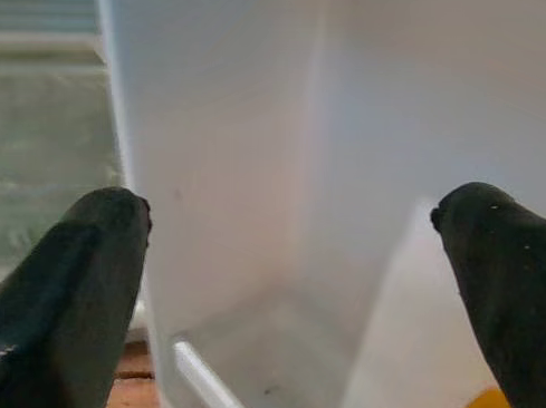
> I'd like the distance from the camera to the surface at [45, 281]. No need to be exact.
around 6 centimeters
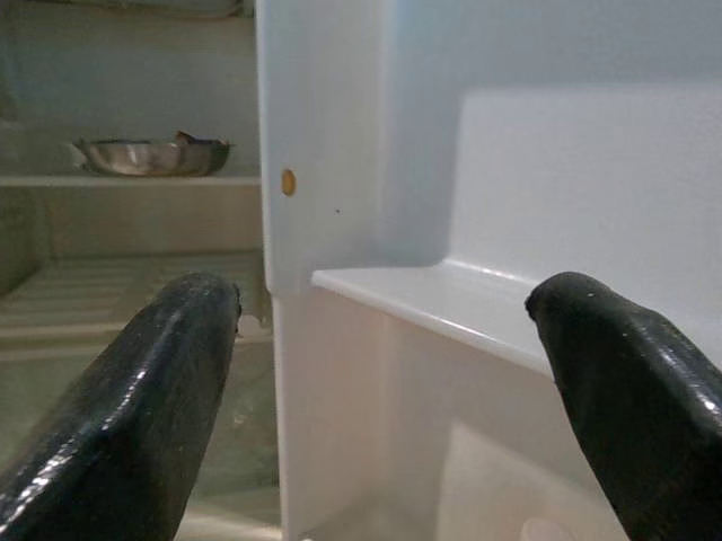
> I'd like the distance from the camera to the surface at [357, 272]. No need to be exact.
around 28 centimeters
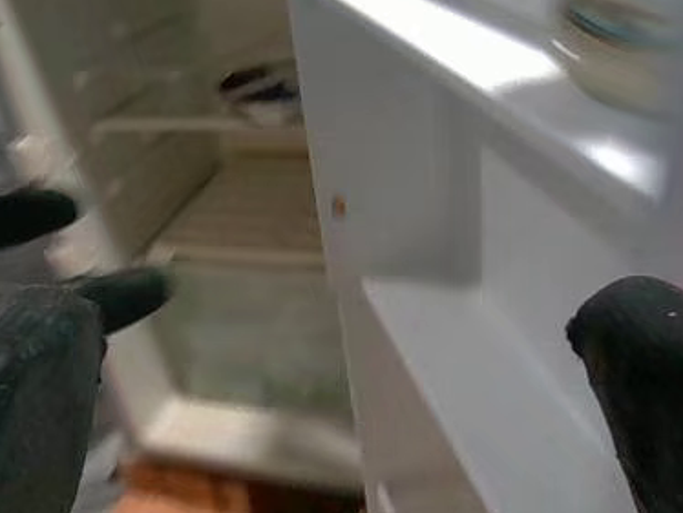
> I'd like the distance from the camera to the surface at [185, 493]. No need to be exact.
around 98 centimeters
